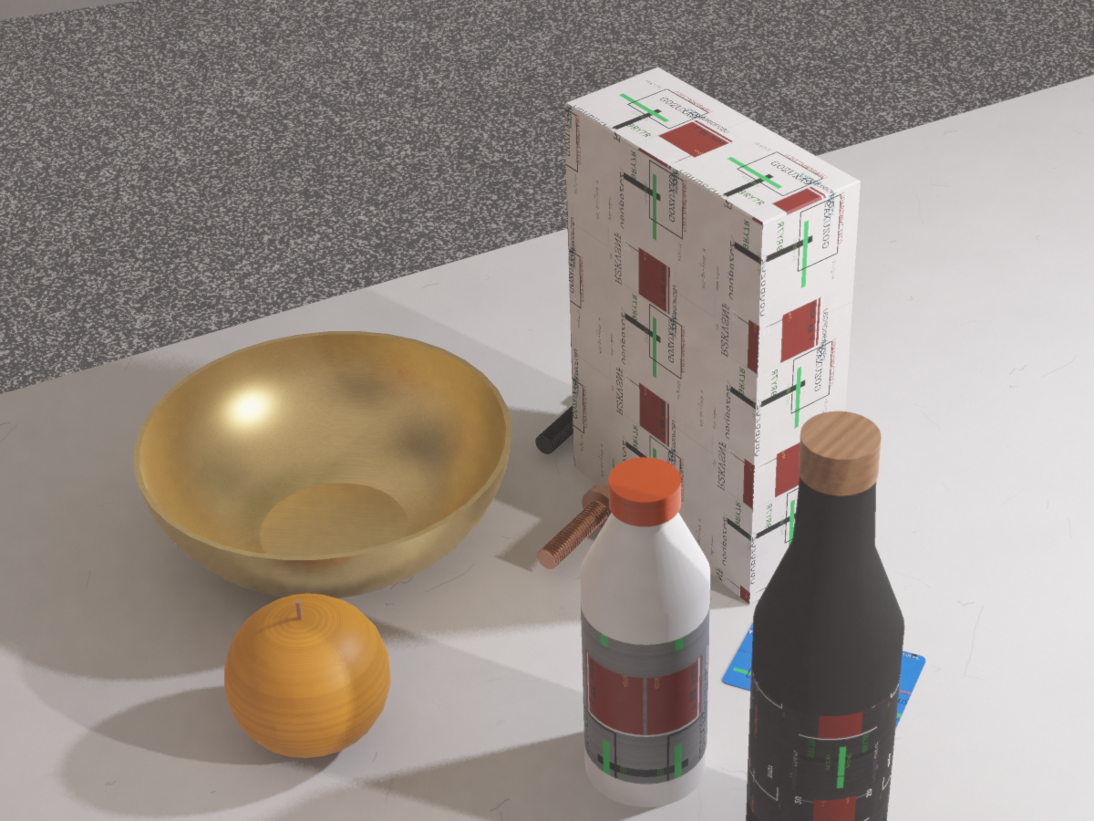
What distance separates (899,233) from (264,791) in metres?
0.58

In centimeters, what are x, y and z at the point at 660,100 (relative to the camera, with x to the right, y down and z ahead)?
(5.4, -14.9, 103.2)

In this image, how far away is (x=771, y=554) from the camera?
1.06 m

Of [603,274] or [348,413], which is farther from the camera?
[348,413]

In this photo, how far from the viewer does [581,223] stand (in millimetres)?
1063

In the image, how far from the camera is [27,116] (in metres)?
2.91

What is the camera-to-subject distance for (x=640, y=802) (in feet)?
3.16

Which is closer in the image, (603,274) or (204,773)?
(204,773)

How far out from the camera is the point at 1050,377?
4.000 ft

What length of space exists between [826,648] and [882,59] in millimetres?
2245

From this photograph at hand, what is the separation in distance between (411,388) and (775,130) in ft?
5.69

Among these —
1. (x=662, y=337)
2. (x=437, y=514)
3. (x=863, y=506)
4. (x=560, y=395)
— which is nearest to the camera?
(x=863, y=506)

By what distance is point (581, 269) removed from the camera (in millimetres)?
1080

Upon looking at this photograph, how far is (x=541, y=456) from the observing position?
1.17 m

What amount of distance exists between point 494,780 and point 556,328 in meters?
0.36

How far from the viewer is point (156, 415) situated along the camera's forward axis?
1110 millimetres

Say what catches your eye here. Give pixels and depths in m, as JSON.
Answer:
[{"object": "bolt", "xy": [577, 527], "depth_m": 1.099}, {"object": "bottle", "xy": [827, 644], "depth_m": 0.829}]

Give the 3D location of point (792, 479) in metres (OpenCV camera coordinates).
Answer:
(0.119, 0.033, 1.043)
